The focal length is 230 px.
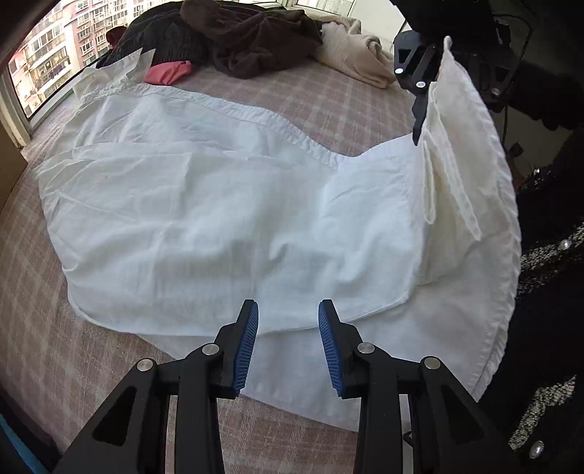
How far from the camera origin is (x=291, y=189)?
0.551 feet

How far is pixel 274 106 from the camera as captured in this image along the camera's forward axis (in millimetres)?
233

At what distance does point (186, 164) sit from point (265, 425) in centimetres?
19.9

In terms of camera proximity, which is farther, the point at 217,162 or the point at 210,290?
the point at 217,162

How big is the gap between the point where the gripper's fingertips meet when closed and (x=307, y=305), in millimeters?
17

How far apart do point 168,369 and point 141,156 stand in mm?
155

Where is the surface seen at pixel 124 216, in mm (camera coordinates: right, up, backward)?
(-111, 20, -121)

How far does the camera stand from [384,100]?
0.308m

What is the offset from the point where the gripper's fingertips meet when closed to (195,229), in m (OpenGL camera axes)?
(-0.058, 0.045, 0.000)

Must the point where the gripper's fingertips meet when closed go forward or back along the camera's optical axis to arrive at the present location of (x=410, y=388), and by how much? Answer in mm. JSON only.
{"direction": "back", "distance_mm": 71}

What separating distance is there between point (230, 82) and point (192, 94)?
0.077m

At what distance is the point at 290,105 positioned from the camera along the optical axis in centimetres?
24.0

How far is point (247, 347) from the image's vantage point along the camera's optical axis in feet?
0.279

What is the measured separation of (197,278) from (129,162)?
111 millimetres

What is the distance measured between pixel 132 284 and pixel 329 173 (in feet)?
0.576

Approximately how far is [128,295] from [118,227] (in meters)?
0.046

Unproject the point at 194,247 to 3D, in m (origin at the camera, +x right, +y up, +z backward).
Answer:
(-0.055, -0.001, -0.124)

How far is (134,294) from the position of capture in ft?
0.352

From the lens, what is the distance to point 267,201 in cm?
15.4

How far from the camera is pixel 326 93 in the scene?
270mm

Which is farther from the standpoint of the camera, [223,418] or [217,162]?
[217,162]

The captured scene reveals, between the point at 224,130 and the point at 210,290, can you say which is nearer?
the point at 210,290

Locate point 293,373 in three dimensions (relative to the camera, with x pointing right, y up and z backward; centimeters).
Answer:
(0.3, -8.2, -12.9)

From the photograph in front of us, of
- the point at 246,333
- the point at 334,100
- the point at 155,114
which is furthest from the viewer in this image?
the point at 334,100

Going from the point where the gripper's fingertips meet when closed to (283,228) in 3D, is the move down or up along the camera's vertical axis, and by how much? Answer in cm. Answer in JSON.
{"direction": "up", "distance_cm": 4.7}

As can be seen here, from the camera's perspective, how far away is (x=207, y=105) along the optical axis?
0.191 meters

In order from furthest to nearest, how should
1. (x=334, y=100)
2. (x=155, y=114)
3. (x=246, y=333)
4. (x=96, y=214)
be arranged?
(x=334, y=100)
(x=155, y=114)
(x=96, y=214)
(x=246, y=333)
